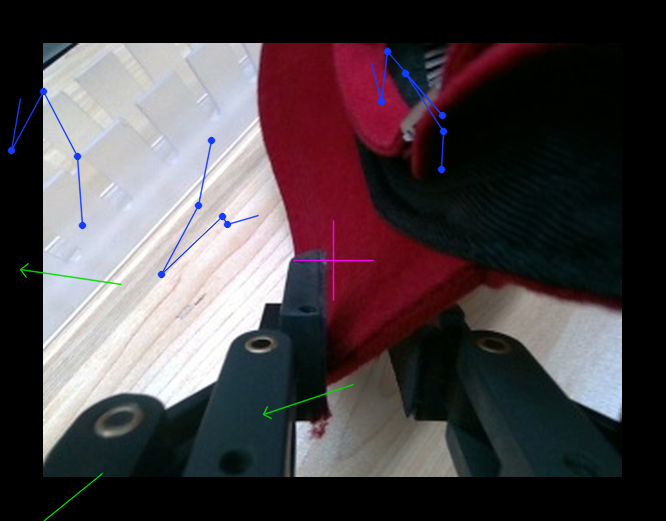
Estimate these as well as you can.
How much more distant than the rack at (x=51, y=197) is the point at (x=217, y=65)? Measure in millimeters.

45

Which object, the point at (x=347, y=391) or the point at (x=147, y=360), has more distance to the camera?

point at (x=147, y=360)

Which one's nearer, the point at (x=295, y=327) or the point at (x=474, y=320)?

point at (x=295, y=327)

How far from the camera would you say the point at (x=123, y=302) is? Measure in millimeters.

218

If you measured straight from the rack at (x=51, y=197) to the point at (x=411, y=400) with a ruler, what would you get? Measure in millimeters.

190

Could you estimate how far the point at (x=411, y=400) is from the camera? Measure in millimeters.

86

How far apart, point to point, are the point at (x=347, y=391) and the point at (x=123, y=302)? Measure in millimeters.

139

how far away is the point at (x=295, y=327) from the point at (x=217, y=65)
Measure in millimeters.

205

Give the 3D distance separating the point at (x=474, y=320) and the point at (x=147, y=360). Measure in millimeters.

162

